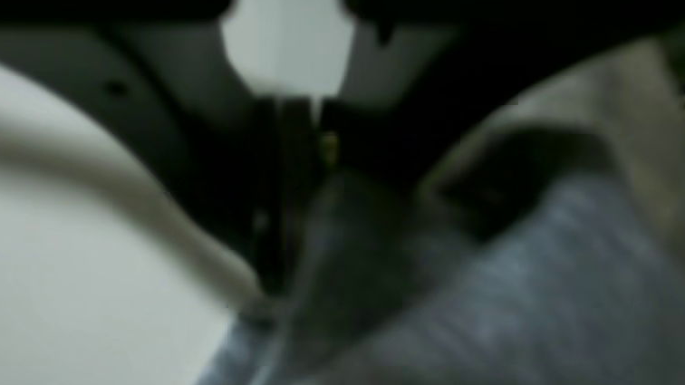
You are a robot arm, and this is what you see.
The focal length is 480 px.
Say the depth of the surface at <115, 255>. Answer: approx. 0.093 m
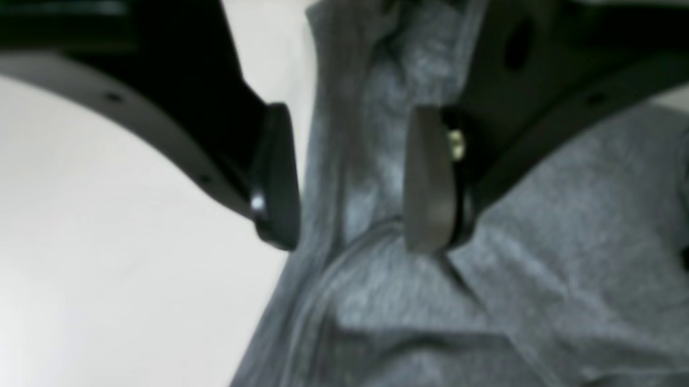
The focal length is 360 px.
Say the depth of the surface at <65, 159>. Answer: approx. 0.134 m
